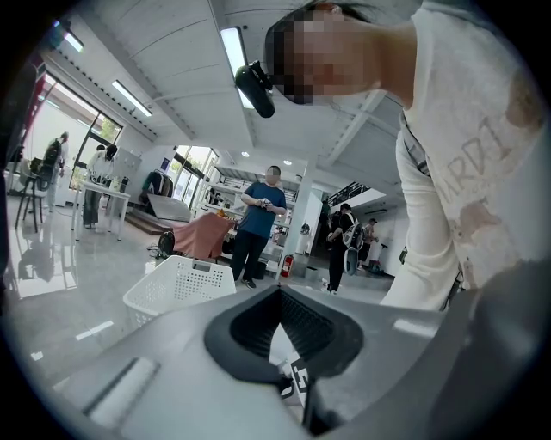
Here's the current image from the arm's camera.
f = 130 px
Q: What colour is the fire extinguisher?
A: The fire extinguisher is red.
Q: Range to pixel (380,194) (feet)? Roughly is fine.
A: 11
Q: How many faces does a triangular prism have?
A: Five faces
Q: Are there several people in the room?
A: Yes, several people are standing around the room.
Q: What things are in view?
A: In view are several people, a plastic basket, a table, a tall chair, shelves, a fire extinguisher, ceiling lights and a black gripper.
